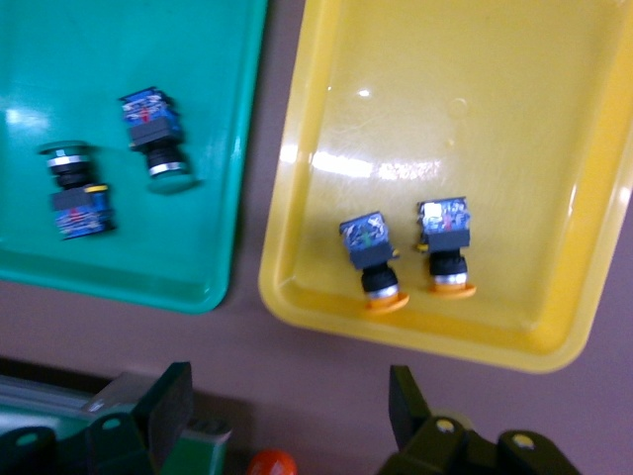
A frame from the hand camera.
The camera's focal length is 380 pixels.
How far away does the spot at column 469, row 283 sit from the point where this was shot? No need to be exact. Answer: Around 328 millimeters
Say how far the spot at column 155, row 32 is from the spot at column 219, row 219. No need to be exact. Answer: Around 165 millimeters
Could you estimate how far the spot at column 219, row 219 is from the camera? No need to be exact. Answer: Around 329 millimeters
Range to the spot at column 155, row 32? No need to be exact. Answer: Around 319 millimeters
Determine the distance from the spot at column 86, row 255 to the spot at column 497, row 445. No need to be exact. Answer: Around 357 millimeters
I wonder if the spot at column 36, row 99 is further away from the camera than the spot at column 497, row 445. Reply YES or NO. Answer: YES
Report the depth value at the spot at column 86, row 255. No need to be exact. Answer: Around 345 millimeters
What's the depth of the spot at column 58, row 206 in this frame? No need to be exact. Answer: Around 312 millimeters
